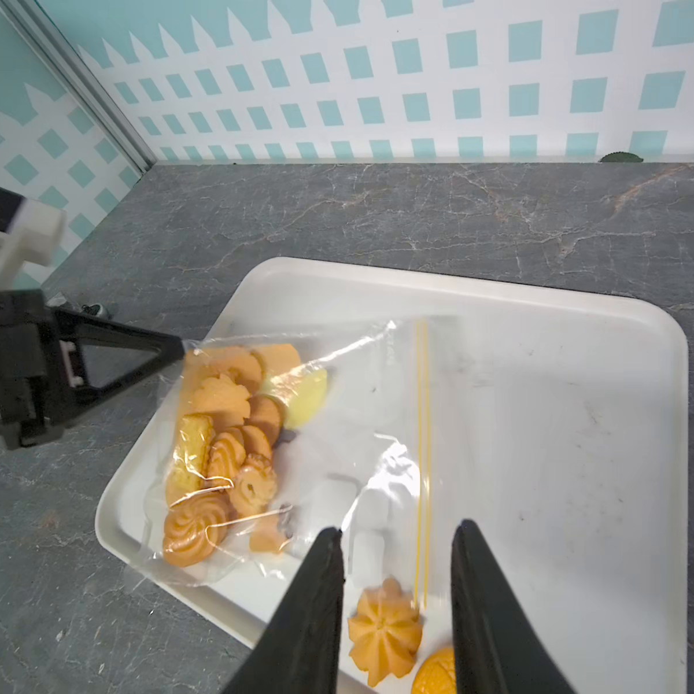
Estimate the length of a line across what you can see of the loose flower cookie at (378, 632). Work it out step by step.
Real size ≈ 3.9 cm
Edges: (352, 641), (420, 619)
Size in pixels = √((420 − 352)² + (641 − 619)²) = 71 px
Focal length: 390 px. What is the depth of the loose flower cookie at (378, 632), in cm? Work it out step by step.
Distance = focal length × real size ÷ size in pixels = 390 × 3.9 ÷ 71 = 21.4 cm
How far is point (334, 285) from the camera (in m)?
0.383
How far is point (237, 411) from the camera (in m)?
0.288
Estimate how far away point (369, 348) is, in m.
0.331
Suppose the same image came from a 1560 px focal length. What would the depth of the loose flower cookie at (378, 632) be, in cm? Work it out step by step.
Distance = focal length × real size ÷ size in pixels = 1560 × 3.9 ÷ 71 = 85.7 cm
